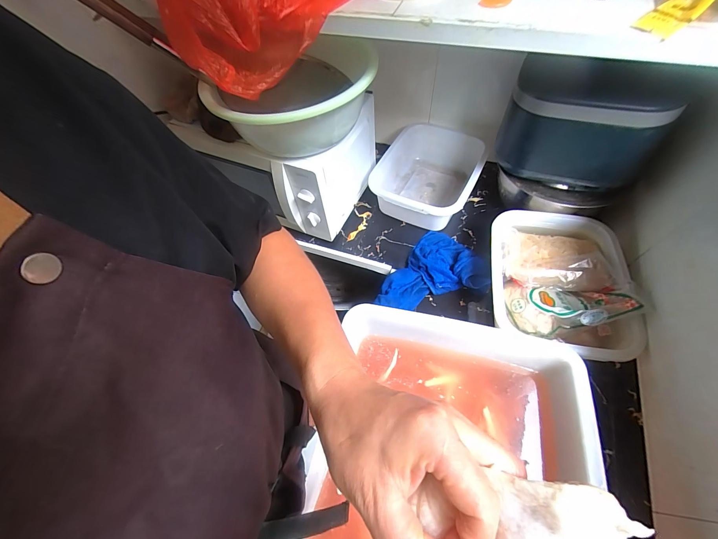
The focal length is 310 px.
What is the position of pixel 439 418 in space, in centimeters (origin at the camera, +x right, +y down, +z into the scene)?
(4.3, 8.0, 16.5)

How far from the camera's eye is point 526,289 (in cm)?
58.8

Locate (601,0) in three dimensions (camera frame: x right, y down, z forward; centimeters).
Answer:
(27.8, -30.9, 35.1)

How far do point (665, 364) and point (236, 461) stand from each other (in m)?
0.575

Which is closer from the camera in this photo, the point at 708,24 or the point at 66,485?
the point at 66,485

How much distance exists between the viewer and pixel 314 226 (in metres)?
0.751

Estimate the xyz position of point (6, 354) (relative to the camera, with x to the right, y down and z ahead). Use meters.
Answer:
(-0.149, 0.036, 0.129)

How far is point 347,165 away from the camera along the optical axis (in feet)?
2.440

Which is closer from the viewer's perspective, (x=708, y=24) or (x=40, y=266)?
(x=40, y=266)

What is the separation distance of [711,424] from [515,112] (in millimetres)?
523

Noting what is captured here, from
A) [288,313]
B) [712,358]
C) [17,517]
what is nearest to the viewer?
[17,517]

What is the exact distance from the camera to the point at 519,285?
1.983 feet

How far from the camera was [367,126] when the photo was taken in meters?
0.717

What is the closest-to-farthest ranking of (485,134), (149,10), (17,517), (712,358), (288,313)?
(17,517), (288,313), (712,358), (149,10), (485,134)

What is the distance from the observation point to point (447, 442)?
6.22 inches

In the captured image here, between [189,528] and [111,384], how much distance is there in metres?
0.117

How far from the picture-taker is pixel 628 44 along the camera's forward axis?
323 millimetres

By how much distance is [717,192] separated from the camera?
0.445 meters

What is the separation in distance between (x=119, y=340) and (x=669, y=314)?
0.660 meters

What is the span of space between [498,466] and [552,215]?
1.951 ft

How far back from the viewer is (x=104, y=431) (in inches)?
6.39

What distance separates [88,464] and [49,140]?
0.549 feet
